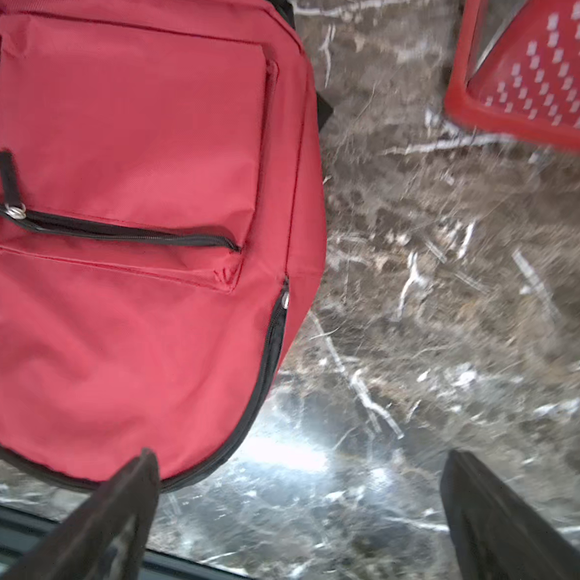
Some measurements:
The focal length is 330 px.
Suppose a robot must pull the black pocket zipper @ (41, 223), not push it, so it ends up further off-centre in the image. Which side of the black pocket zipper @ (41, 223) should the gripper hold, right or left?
left
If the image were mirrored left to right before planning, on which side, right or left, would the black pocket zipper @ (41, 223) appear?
right
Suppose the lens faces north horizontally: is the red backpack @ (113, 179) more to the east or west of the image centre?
west
